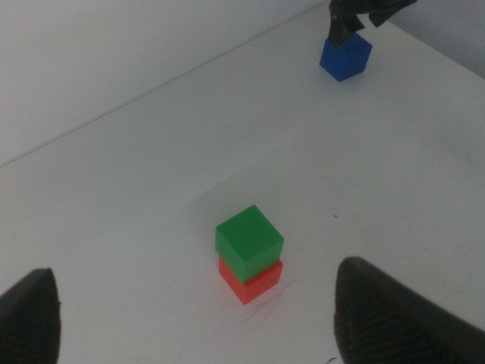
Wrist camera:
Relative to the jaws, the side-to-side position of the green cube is 0.059 metres to the right.
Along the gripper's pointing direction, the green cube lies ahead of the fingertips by 0.294 metres.
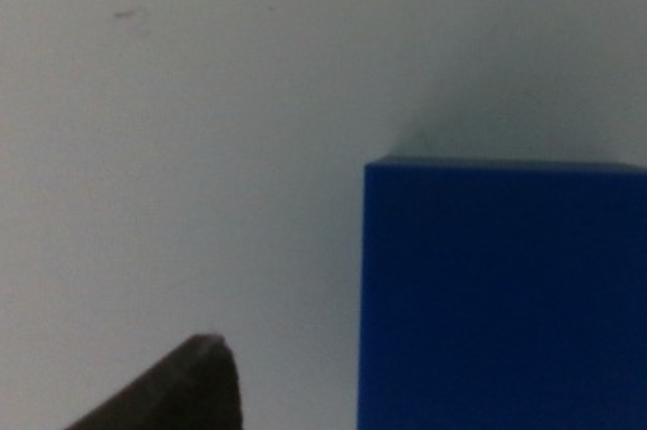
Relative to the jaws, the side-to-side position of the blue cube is 0.003 metres to the right.
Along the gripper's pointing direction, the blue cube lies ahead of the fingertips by 0.021 metres.
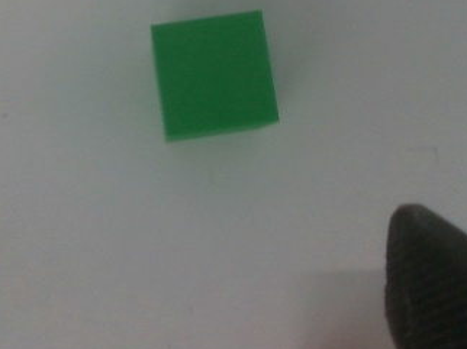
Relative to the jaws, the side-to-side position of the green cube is 0.011 metres to the right.
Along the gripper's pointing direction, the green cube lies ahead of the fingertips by 0.164 metres.
